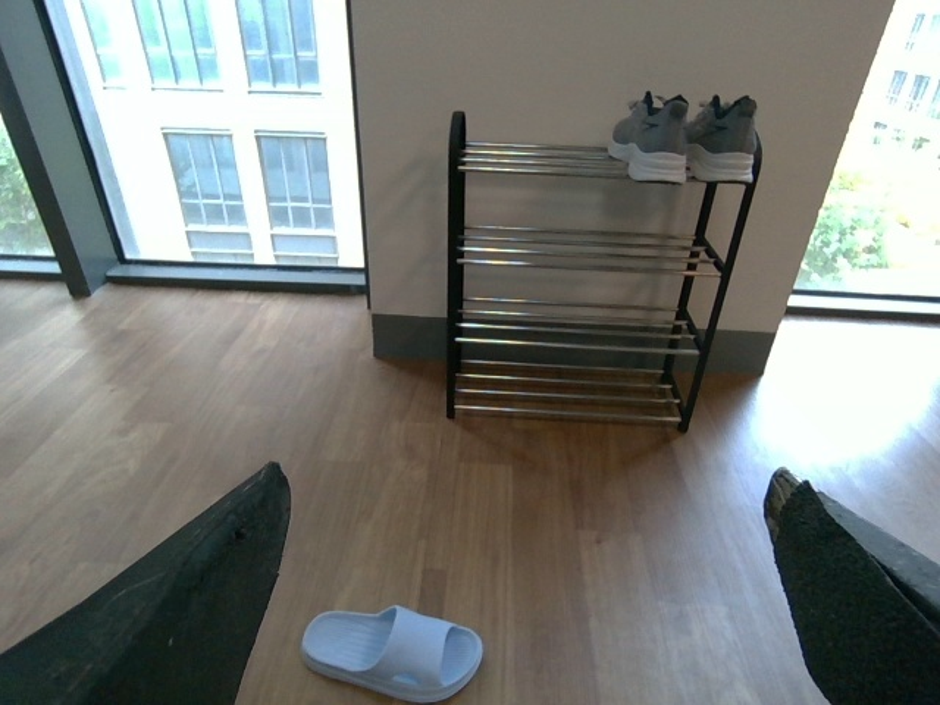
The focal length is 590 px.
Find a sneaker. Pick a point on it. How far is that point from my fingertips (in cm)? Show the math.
Where the fingertips would meet: pixel (520, 484), depth ≈ 10.2 cm
Sneaker: pixel (648, 140), depth ≈ 82.0 cm
Ahead = object depth - fingertip depth = 82.0 - 10.2 = 71.8 cm
Right of the fingertips ≈ 24.3 cm
Down from the fingertips ≈ -33.1 cm
Total distance = sqrt(ahead^2 + right^2 + down^2) = sqrt(71.8^2 + 24.3^2 + (-33.1)^2) = 82.7 cm
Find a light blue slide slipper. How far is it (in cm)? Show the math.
Location: (413, 657)
Edge pixels: (310, 624), (472, 676)
Apparent span = sqrt((472 - 310)^2 + (676 - 624)^2) = 170 px
Actual span ≈ 20.9 cm
Distance = focal length * actual span / apparent span = 590 * 20.9 / 170 = 72.5 cm
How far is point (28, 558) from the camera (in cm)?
82.6
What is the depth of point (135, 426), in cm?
108.7
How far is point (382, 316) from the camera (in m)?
1.251
